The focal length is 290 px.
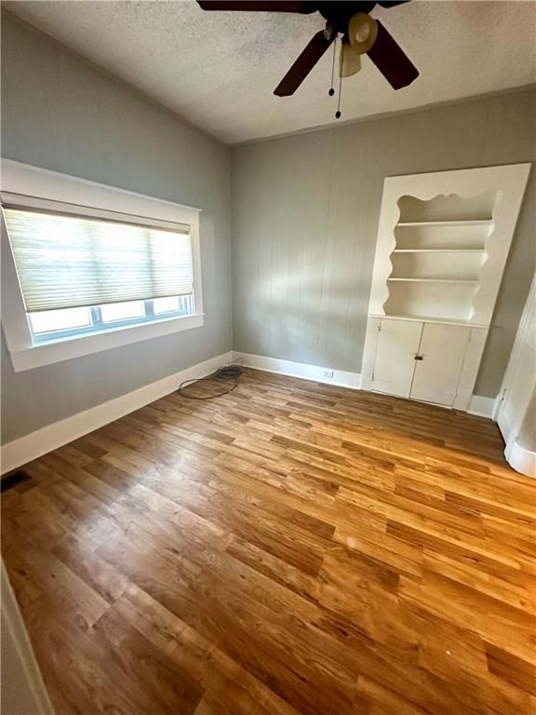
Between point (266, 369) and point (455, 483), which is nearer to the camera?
point (455, 483)

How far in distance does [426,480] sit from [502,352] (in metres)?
1.56

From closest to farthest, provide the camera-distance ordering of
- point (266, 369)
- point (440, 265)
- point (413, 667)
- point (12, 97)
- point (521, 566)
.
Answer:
1. point (413, 667)
2. point (521, 566)
3. point (12, 97)
4. point (440, 265)
5. point (266, 369)

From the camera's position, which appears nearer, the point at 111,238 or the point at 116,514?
the point at 116,514

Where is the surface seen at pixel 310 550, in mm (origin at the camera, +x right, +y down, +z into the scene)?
(217, 989, 1473)

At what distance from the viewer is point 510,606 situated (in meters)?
1.26

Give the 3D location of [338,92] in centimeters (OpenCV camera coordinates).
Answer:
(56, -211, 229)

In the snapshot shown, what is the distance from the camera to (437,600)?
50.0 inches

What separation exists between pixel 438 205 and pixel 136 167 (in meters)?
2.79

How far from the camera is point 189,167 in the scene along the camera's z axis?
2953 mm

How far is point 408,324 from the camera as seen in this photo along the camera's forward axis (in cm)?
292

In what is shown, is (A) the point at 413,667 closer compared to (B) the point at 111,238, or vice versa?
(A) the point at 413,667

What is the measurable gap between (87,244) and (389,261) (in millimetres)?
2690

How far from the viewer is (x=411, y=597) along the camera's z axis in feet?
4.20

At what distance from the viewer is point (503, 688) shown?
101 cm

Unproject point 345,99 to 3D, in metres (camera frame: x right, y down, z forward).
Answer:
(0.65, -2.14, 2.39)

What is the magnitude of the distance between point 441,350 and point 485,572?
1935 millimetres

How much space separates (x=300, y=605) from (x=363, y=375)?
95.3 inches

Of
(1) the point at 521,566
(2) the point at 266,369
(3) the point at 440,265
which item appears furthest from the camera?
(2) the point at 266,369

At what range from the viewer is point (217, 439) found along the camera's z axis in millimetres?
2354

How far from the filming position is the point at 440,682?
1.02m

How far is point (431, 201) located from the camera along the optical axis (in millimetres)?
2803

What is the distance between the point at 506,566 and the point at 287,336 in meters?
2.76
